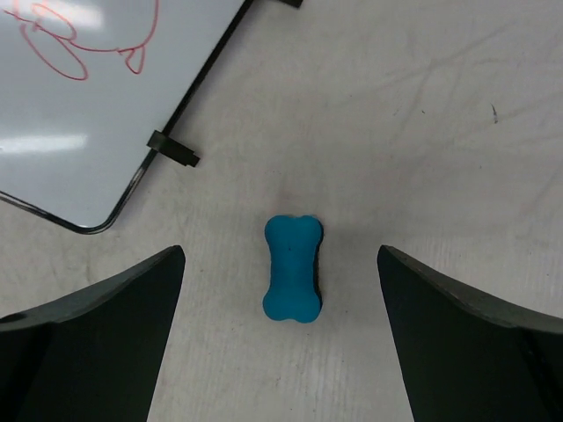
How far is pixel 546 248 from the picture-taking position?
8.78 inches

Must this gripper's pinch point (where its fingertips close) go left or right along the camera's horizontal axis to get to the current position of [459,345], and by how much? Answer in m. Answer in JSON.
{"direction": "right", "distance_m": 0.044}

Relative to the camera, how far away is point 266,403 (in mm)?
253

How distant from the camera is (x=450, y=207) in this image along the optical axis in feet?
0.767

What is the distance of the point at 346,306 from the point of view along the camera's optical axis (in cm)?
24.4

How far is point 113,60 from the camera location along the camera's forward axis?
0.775ft

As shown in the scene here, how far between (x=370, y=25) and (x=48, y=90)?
0.236m

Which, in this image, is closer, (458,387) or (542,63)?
(458,387)

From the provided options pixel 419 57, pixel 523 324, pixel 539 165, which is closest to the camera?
pixel 523 324

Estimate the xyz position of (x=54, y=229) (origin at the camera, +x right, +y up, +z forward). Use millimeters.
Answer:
(-205, -12, 306)

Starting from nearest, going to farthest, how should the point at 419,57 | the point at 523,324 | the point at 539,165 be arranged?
the point at 523,324
the point at 539,165
the point at 419,57

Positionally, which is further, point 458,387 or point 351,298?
point 351,298

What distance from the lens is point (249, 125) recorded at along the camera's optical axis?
0.272 meters

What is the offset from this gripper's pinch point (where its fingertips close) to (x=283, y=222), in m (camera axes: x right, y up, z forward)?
(0.002, 0.013, 0.087)

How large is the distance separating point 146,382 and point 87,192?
18.9 centimetres

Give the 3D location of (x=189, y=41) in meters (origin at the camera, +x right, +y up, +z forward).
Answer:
(-0.068, 0.127, 0.248)

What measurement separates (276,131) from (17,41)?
178 millimetres

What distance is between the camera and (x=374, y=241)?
24.3 centimetres

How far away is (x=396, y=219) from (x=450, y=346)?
0.161 meters

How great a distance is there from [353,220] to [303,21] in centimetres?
16.3

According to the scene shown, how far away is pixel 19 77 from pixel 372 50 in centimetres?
24.6

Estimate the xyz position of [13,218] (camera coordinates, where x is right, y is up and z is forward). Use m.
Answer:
(-0.251, -0.003, 0.318)

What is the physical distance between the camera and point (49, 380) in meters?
0.065

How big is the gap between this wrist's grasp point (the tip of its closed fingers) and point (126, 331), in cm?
7.0

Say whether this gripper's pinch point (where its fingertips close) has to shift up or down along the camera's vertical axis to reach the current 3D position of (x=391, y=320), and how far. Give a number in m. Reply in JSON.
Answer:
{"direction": "down", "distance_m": 0.024}

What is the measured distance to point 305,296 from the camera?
23.0 cm

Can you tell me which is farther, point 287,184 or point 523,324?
point 287,184
